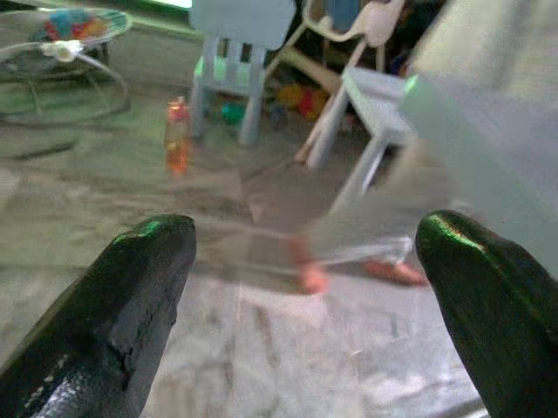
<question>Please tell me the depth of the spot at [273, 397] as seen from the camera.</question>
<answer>82.1 cm</answer>
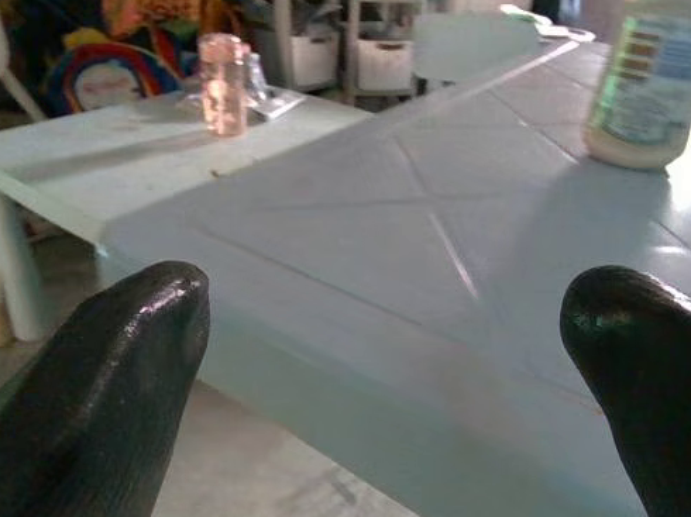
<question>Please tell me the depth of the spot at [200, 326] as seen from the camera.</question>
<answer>10.1 cm</answer>
